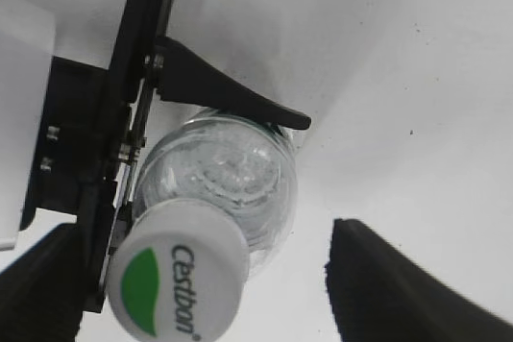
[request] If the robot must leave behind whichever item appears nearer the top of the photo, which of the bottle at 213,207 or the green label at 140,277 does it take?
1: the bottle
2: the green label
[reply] 2: the green label
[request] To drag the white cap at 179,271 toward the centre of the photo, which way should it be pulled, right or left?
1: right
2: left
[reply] 1: right
